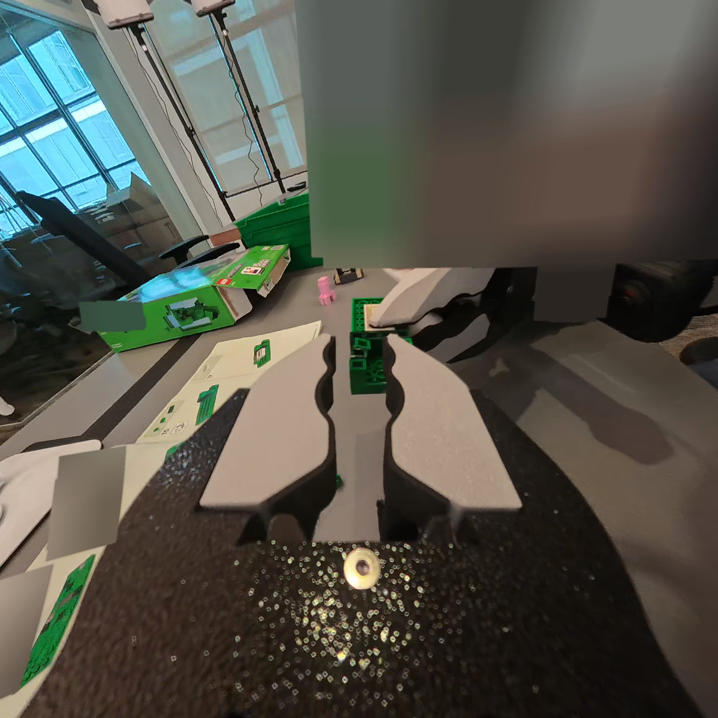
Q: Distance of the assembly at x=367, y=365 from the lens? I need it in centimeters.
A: Around 15.1 centimeters.
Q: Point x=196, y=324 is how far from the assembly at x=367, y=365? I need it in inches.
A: 18.9 inches
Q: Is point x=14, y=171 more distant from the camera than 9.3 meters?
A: no
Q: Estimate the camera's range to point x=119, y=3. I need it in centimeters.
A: Approximately 131.2 centimeters.
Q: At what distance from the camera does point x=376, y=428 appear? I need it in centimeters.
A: Its depth is about 25.6 centimeters.
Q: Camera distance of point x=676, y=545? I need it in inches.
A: Looks like 5.8 inches.
